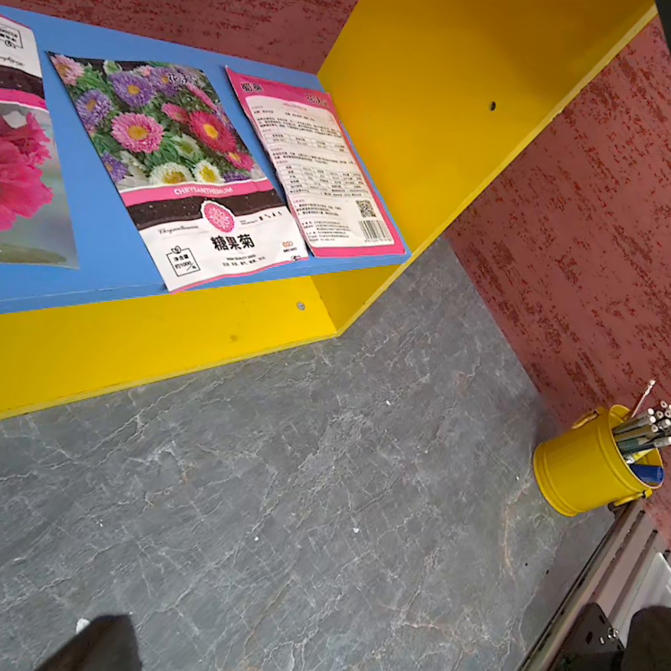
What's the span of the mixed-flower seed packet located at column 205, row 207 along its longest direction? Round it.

0.17 m

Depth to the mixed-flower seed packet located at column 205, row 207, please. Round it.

0.34 m

